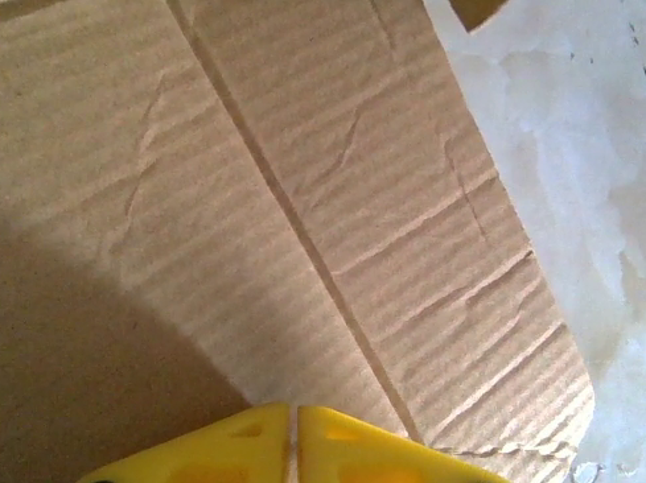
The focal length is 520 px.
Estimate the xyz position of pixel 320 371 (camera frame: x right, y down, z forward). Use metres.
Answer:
(-0.001, 0.026, 0.104)

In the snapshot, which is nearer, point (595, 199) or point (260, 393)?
point (260, 393)

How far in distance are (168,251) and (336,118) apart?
1.77 inches

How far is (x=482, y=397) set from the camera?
0.392 ft

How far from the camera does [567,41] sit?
153 millimetres

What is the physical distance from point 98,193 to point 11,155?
15mm

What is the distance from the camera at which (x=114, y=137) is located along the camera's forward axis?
0.090 metres

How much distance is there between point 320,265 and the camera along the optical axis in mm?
106

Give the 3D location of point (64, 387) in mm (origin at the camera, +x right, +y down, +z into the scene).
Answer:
(-42, 24, 82)

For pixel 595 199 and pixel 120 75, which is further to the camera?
pixel 595 199

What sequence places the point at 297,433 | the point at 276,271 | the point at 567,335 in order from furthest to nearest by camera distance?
the point at 567,335, the point at 276,271, the point at 297,433

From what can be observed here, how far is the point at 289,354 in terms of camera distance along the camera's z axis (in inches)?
3.99

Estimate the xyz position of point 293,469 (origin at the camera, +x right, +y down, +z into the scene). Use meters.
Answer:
(-0.005, 0.040, 0.092)

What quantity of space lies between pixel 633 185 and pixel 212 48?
0.128 m

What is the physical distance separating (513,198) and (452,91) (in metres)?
0.032

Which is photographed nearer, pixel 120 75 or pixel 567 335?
pixel 120 75

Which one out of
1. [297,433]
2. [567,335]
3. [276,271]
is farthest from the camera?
[567,335]

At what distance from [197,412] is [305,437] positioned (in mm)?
24

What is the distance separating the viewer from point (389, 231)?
0.371ft

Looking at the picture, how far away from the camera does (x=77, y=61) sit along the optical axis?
8.9 cm

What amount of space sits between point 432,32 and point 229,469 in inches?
4.17

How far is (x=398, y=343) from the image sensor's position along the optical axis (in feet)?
0.364

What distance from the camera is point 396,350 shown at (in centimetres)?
11.1
